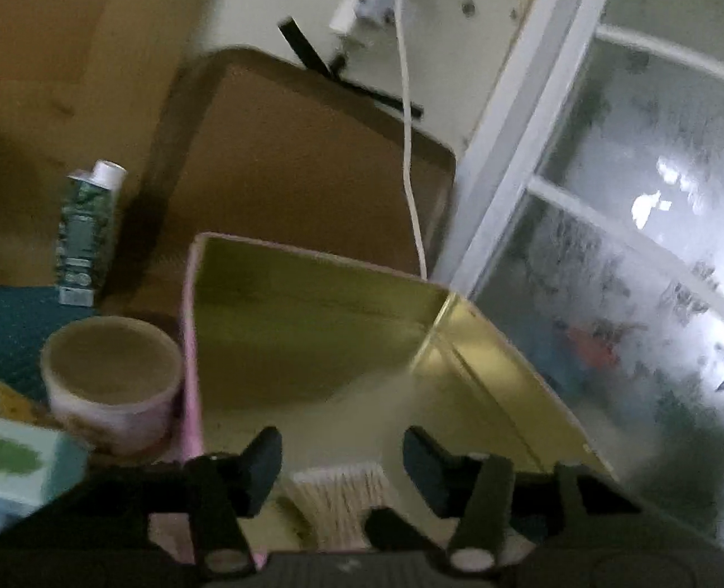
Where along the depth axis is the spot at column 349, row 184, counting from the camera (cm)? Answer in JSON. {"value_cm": 43.3}
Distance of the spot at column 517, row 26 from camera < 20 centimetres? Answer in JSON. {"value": false}
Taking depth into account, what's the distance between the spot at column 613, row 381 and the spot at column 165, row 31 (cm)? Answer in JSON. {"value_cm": 59.1}
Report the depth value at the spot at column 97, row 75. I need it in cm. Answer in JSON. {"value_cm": 26.8}
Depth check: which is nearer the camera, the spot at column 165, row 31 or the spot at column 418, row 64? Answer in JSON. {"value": "spot at column 165, row 31"}
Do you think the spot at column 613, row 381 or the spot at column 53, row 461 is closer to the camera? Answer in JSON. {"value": "spot at column 53, row 461"}
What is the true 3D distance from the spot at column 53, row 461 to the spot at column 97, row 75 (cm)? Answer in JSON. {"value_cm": 32.0}
